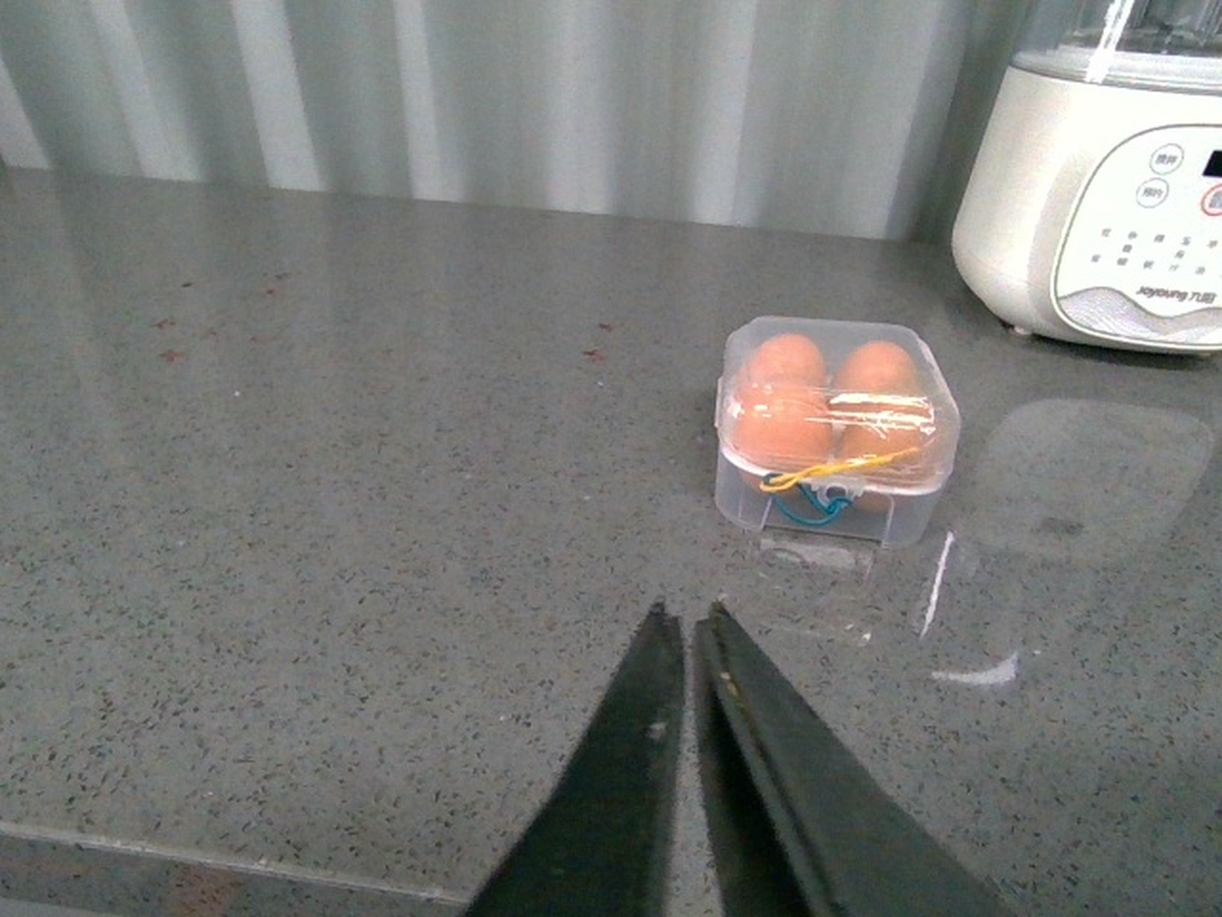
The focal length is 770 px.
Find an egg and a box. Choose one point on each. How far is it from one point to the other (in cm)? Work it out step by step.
Egg: at (787, 358), depth ~ 35.0 cm
Box: at (837, 415), depth ~ 31.9 cm
Offset in the image plane ~ 3.2 cm
Depth offset = 35.0 - 31.9 = 3.1 cm
Distance = sqrt(offset in the image plane**2 + depth offset**2) = sqrt(3.2**2 + 3.1**2) = 4.5 cm
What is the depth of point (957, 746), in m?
0.248
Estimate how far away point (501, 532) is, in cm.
32.7
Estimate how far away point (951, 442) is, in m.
0.313
